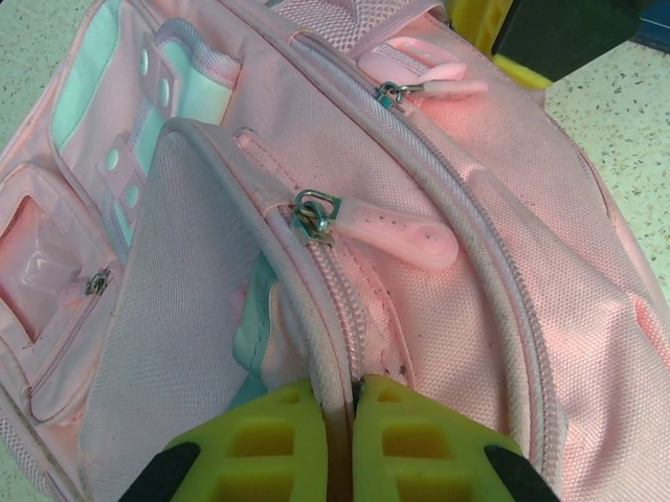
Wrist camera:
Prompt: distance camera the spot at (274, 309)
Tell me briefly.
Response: Estimated at 89 millimeters.

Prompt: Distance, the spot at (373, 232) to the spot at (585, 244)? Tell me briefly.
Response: Approximately 77 millimeters.

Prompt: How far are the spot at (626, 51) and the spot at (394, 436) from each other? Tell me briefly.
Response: approx 295 millimeters

